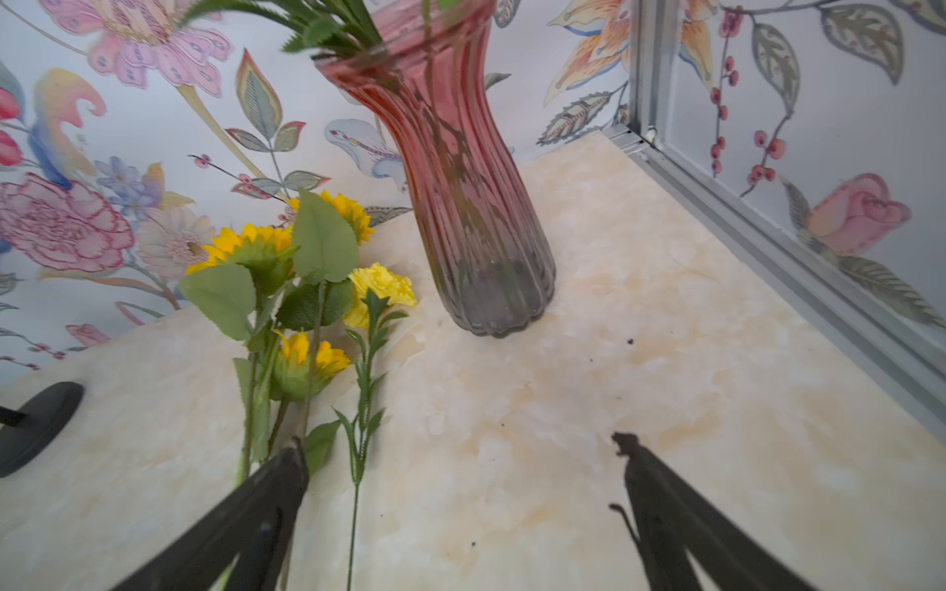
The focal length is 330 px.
- What's the remaining forward stroke to the yellow pompom flower located at (392, 286)? I need it in centimeters.
- ~22.2 centimetres
- What's the approach-axis offset to the vase located at (415, 79) from the fingertips? I need it in centimeters.
- ~11.5 centimetres
- tell me up or down in the wrist image to point at the vase located at (415, 79)
- up
- Checking alignment with the vase located at (415, 79): does the arm go left or right?
- left
- Does the extended centerline of the gripper come within 5 centimetres of the yellow pompom flower located at (392, 286)?
- no
